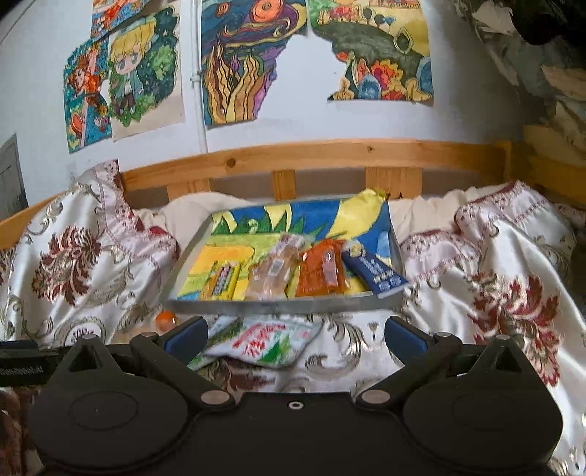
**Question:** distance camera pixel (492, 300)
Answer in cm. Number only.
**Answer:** 24.1

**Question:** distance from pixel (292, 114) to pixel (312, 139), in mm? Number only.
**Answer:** 71

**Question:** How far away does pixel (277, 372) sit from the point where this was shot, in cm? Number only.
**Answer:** 26.8

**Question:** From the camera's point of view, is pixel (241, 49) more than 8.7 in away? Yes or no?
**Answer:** yes

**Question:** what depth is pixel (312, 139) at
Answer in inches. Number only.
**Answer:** 21.9

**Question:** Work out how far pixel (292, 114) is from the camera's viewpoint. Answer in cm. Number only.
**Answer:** 53.8

